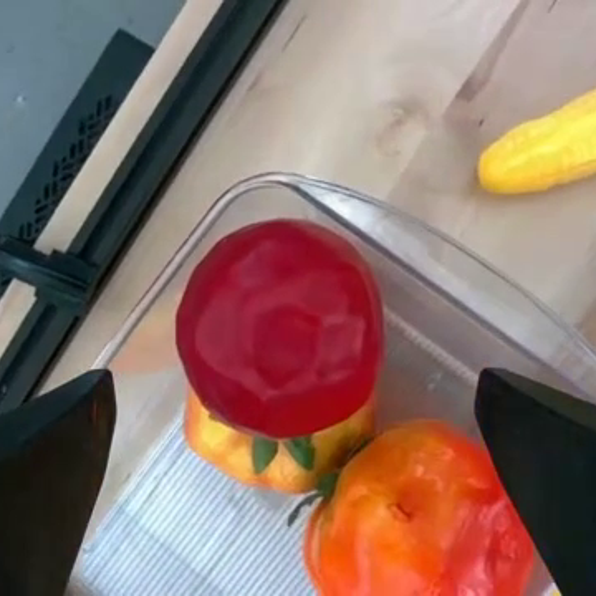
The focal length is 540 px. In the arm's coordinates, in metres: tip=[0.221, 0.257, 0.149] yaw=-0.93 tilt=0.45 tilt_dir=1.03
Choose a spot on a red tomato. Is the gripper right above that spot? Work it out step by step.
Red tomato: pixel (278, 326)
Spot straight below the gripper: (310, 382)
Offset right in the picture ≈ -0.008 m
Offset up in the picture ≈ 0.016 m
Picture right, in the arm's axes = (cos(yaw), sin(yaw)) = (cos(-0.93), sin(-0.93)) = (0.598, -0.802)
Picture up, in the arm's axes = (-sin(yaw), cos(yaw)) = (0.802, 0.598)
Move = offset right × picture right + offset up × picture up = -0.008 × (0.598, -0.802) + 0.016 × (0.802, 0.598) = (0.008, 0.016) m
New position = tip + move = (0.221, 0.257) + (0.008, 0.016) = (0.229, 0.273) m
Distance to move = √(0.008² + 0.016²) = 0.018 m
Lined up (within 0.02 m)? 0.018 < 0.02, so yes
